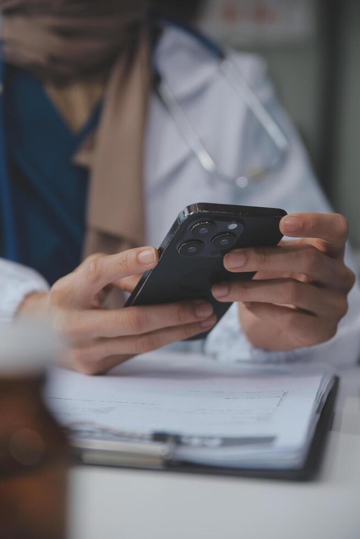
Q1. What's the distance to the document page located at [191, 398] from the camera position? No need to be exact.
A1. 60 centimeters

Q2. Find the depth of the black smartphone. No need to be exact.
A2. 61 centimeters

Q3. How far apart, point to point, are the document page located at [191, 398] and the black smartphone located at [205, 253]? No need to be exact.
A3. 11 centimeters

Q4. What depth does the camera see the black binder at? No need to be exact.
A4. 51 centimeters

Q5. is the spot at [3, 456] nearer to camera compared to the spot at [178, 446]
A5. yes

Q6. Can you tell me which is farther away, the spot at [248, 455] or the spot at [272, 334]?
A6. the spot at [272, 334]

